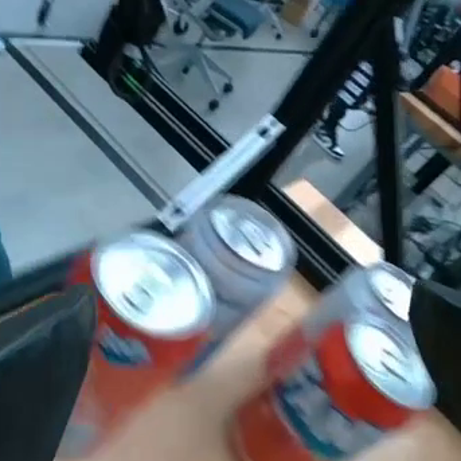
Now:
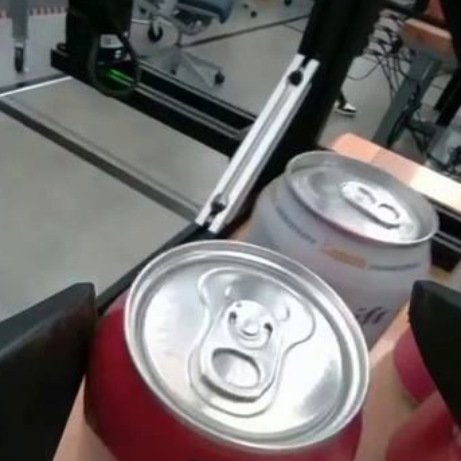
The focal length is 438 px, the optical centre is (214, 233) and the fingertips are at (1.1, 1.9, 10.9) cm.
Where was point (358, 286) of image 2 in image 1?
[228, 283]
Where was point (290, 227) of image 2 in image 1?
[203, 240]
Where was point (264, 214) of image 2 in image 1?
[192, 228]
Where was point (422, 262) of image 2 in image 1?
[270, 280]
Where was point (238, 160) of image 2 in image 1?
[202, 181]
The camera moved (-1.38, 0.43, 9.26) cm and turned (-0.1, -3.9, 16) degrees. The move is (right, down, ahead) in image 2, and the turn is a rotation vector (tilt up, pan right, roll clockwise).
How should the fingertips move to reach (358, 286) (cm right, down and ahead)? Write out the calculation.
Same point in image 1: (228, 283)
Lens distortion: small
Without the rotation = (228, 283) rotated by (0.1, 3.9, -16) degrees = (271, 273)
Parallax in x = 271 − 358 = -87 px
Pixels from centre = 271 − 214 = 57 px
Depth = (focal length × move right − pixels from centre × move ahead) ÷ parallax = (438 × (-1.38) − 57 × 9.26) ÷ (-87) = (-604.44 − 527.82) ÷ (-87) = -1132.26 ÷ (-87) = 13.0 cm
Right of the camera = (x − centre x) × depth ÷ focal length = (358 − 214) × 13.0 ÷ 438 = 4.3 cm
Down from the camera = (y − centre y) × depth ÷ focal length = (286 − 233) × 13.0 ÷ 438 = 1.6 cm
From the fingertips = (right, down, depth) − fingertips = (4.3, 1.6, 13.0) − (1.1, 1.9, 10.9) = (3.2, -0.3, 2.1) cm
Between the fingers? no
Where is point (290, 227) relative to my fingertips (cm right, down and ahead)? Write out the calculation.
Same point in image 1: (203, 240)
Lens distortion: small
Without the rotation = (203, 240) rotated by (0.1, 3.9, -16) degrees = (235, 238)
Parallax in x = 235 − 290 = -55 px
Pixels from centre = 235 − 214 = 21 px
Depth = (focal length × move right − pixels from centre × move ahead) ÷ parallax = (438 × (-1.38) − 21 × 9.26) ÷ (-55) = (-604.44 − 194.46) ÷ (-55) = -798.9 ÷ (-55) = 14.5 cm
Right of the camera = (x − centre x) × depth ÷ focal length = (290 − 214) × 14.5 ÷ 438 = 2.5 cm
Down from the camera = (y − centre y) × depth ÷ focal length = (227 − 233) × 14.5 ÷ 438 = -0.2 cm
From the fingertips = (right, down, depth) − fingertips = (2.5, -0.2, 14.5) − (1.1, 1.9, 10.9) = (1.4, -2.1, 3.6) cm
Between the fingers? no
